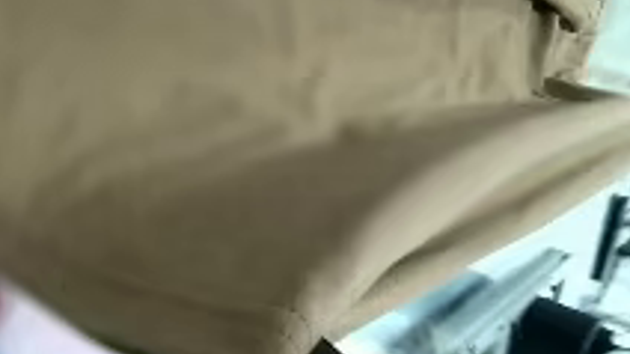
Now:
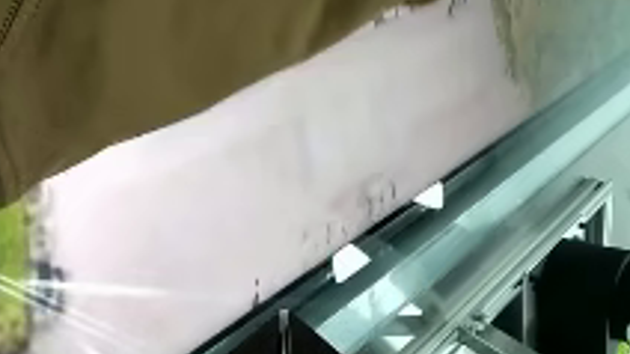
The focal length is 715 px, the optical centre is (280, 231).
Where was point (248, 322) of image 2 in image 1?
hidden
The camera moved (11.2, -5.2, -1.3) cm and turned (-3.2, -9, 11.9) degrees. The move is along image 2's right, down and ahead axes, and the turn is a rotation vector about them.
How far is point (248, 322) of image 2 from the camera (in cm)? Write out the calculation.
Match in image 1: hidden, so can't triangulate
Depth by eye ≈ 43.7 cm
